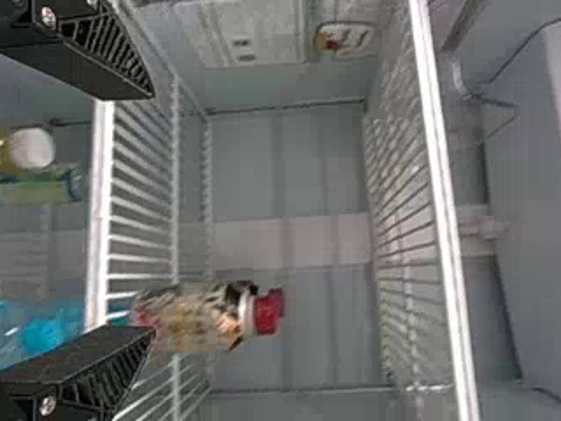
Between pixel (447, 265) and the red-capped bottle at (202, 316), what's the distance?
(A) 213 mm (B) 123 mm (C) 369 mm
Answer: (A) 213 mm
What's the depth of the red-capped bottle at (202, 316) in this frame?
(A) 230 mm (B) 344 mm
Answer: (B) 344 mm
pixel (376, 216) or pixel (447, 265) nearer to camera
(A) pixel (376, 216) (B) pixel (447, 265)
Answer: (B) pixel (447, 265)
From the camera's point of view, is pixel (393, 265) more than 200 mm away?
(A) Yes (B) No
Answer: (A) Yes
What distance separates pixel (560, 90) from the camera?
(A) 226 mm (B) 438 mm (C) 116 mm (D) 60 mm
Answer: (B) 438 mm
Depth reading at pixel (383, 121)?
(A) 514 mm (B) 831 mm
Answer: (A) 514 mm
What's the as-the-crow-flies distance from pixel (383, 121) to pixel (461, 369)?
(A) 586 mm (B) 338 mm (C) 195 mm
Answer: (B) 338 mm
